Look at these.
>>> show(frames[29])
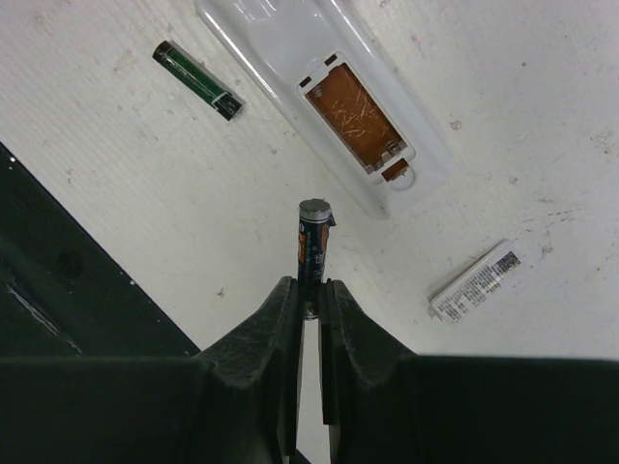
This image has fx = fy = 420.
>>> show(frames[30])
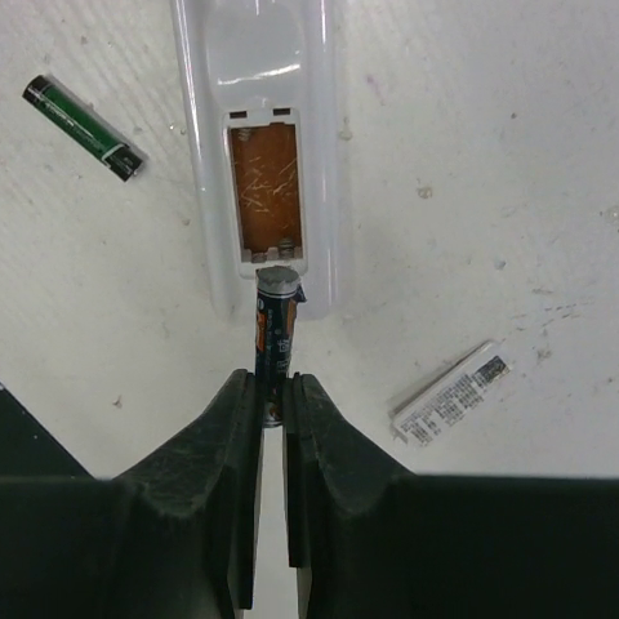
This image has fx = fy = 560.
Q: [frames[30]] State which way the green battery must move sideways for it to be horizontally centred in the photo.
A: Right
